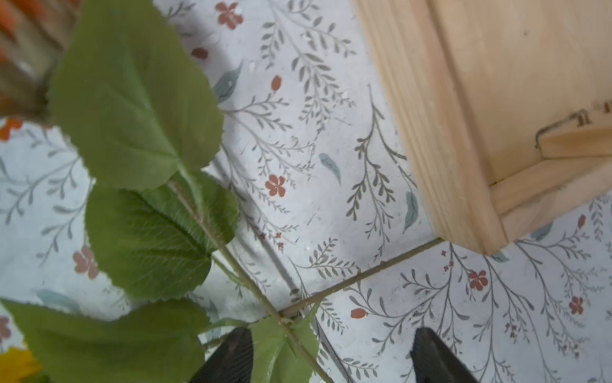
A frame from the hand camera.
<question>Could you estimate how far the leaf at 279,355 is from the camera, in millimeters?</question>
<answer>183 mm</answer>
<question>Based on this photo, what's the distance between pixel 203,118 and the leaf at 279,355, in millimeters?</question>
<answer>149 mm</answer>
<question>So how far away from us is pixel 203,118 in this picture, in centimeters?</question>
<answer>15.7 cm</answer>
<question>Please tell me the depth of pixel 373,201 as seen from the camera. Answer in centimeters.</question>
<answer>18.5 cm</answer>
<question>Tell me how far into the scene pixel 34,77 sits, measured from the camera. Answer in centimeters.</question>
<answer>11.5 cm</answer>
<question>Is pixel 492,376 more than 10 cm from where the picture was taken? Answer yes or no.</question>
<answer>Yes</answer>
